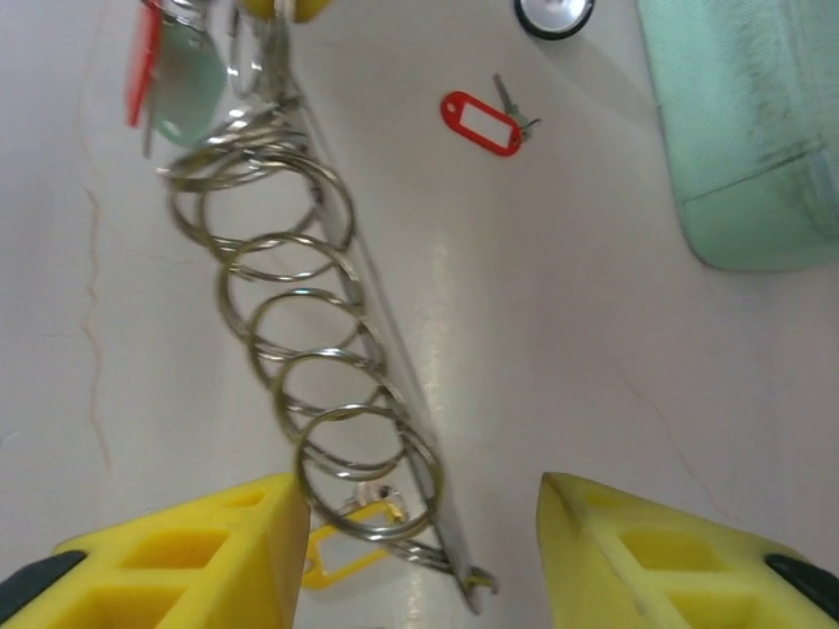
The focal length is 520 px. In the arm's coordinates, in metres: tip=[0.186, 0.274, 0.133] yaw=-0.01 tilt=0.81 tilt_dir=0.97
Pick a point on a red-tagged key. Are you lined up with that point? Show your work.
Red-tagged key: pixel (467, 117)
Spot straight below the gripper: (264, 448)
Error right in the picture ≈ 0.092 m
Error up in the picture ≈ 0.164 m
Picture right, in the arm's axes = (cos(yaw), sin(yaw)) = (cos(-0.01), sin(-0.01)) = (1.000, -0.010)
Picture up, in the arm's axes = (-sin(yaw), cos(yaw)) = (0.010, 1.000)
Move = error right × picture right + error up × picture up = 0.092 × (1.000, -0.010) + 0.164 × (0.010, 1.000) = (0.094, 0.163) m
New position = tip + move = (0.186, 0.274) + (0.094, 0.163) = (0.280, 0.437) m
Length of the move = √(0.094² + 0.163²) = 0.188 m
Lined up (within 0.02 m)? 0.188 ≥ 0.02, so no
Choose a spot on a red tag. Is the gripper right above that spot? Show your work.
Red tag: pixel (147, 38)
Spot straight below the gripper: (264, 448)
Error right in the picture ≈ -0.055 m
Error up in the picture ≈ 0.154 m
Picture right, in the arm's axes = (cos(yaw), sin(yaw)) = (cos(-0.01), sin(-0.01)) = (1.000, -0.010)
Picture up, in the arm's axes = (-sin(yaw), cos(yaw)) = (0.010, 1.000)
Move = error right × picture right + error up × picture up = -0.055 × (1.000, -0.010) + 0.154 × (0.010, 1.000) = (-0.053, 0.155) m
New position = tip + move = (0.186, 0.274) + (-0.053, 0.155) = (0.133, 0.429) m
Length of the move = √((-0.053)² + 0.155²) = 0.164 m
Lined up (within 0.02 m)? 0.164 ≥ 0.02, so no
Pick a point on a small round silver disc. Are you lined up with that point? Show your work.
Small round silver disc: pixel (548, 26)
Spot straight below the gripper: (264, 448)
Error right in the picture ≈ 0.144 m
Error up in the picture ≈ 0.231 m
Picture right, in the arm's axes = (cos(yaw), sin(yaw)) = (cos(-0.01), sin(-0.01)) = (1.000, -0.010)
Picture up, in the arm's axes = (-sin(yaw), cos(yaw)) = (0.010, 1.000)
Move = error right × picture right + error up × picture up = 0.144 × (1.000, -0.010) + 0.231 × (0.010, 1.000) = (0.146, 0.230) m
New position = tip + move = (0.186, 0.274) + (0.146, 0.230) = (0.332, 0.504) m
Length of the move = √(0.146² + 0.230²) = 0.272 m
Lined up (within 0.02 m)? 0.272 ≥ 0.02, so no
